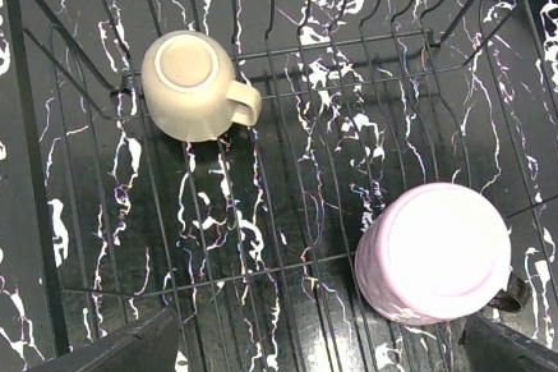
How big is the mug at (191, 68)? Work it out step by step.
True span: about 7.4 cm
Edges: (178, 31), (217, 137)
Apparent span = sqrt((217 - 178)^2 + (137 - 31)^2) = 113 px
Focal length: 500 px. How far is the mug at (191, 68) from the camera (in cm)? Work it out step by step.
Distance from the camera = focal length * true span / apparent span = 500 * 7.4 / 113 = 32.7 cm
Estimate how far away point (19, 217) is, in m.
0.367
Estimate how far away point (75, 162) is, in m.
0.379
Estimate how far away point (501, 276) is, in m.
0.298
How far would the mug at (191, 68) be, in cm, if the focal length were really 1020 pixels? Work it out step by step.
Distance from the camera = focal length * true span / apparent span = 1020 * 7.4 / 113 = 66.8 cm
